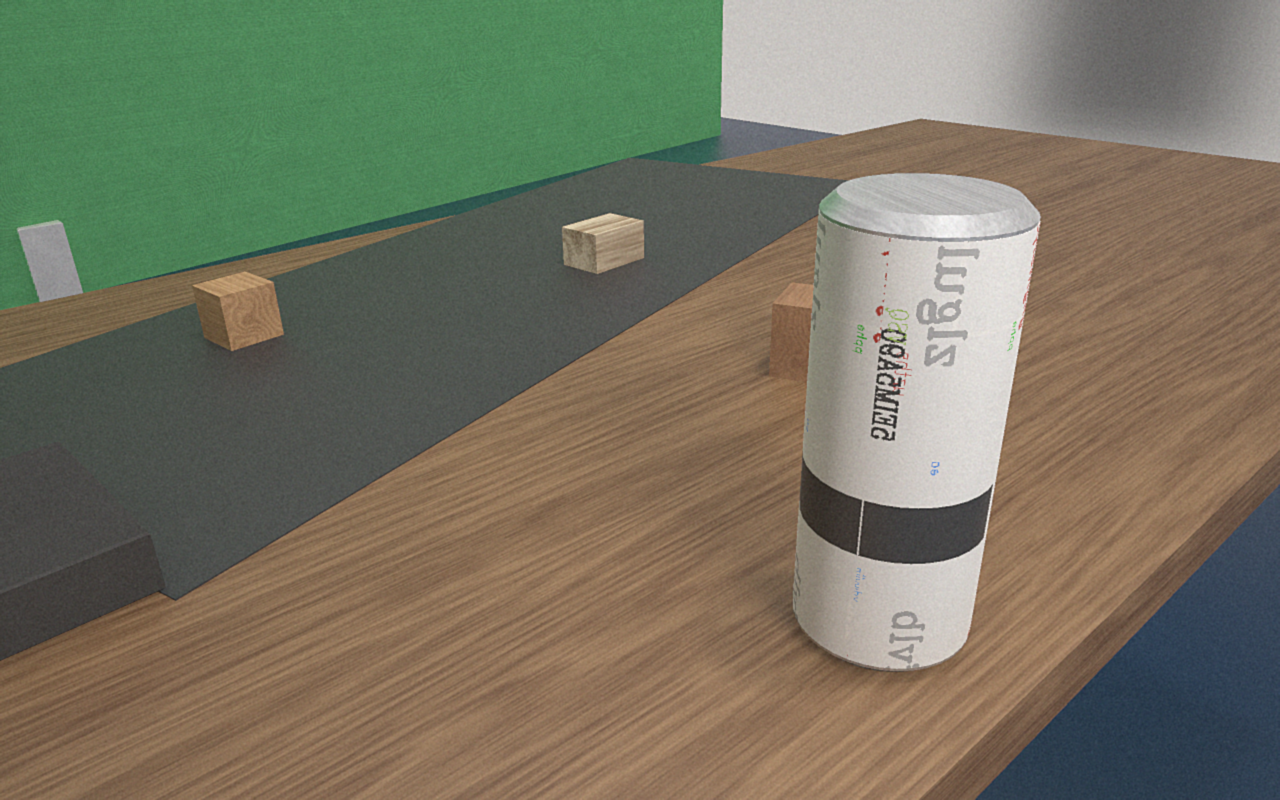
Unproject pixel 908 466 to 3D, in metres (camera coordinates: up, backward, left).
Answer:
(-0.017, -0.233, -0.068)

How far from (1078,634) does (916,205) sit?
150 millimetres

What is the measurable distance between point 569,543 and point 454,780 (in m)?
0.11

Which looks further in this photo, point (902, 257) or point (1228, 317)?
point (1228, 317)

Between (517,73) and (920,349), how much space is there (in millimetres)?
4467

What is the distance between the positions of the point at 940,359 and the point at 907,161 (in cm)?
75.6

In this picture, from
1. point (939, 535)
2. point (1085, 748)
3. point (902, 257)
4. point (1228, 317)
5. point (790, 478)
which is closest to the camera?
point (902, 257)

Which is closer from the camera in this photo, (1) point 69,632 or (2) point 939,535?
(2) point 939,535

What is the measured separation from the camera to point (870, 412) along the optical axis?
23.1 cm

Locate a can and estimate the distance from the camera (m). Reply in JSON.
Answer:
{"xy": [906, 410], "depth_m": 0.227}

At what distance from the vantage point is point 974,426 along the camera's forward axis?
9.08 inches

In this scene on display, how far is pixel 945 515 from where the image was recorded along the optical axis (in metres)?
0.24

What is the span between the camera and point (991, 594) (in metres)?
0.30

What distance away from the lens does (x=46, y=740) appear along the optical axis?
0.25 m

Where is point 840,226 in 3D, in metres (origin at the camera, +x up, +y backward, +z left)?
(0.042, -0.221, -0.048)

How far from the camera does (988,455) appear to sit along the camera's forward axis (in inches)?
9.41

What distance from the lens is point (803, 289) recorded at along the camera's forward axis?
45.7 centimetres

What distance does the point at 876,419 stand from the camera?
0.23 meters
